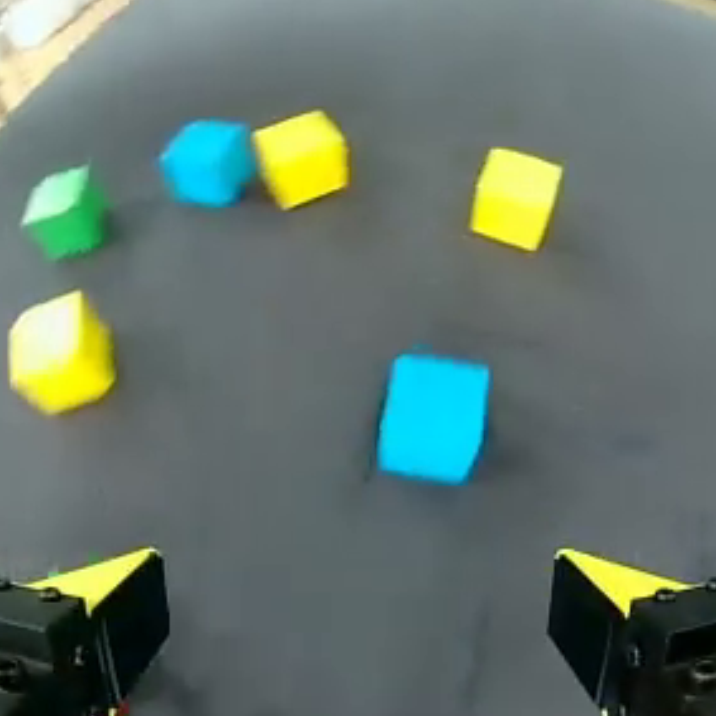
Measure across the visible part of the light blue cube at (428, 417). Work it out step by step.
True size: about 3.1 cm
Opposite edges: (383, 411), (483, 426)
Size in pixels = sqrt((483 - 383)^2 + (426 - 411)^2) = 101 px
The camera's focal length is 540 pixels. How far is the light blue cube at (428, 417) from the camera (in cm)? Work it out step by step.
Distance = focal length * true size / size in pixels = 540 * 3.1 / 101 = 16.6 cm
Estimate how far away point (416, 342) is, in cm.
21.1
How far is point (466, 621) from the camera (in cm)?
16.1
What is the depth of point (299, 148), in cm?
22.5
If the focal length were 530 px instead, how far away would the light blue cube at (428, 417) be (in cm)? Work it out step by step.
Distance = focal length * true size / size in pixels = 530 * 3.1 / 101 = 16.3 cm
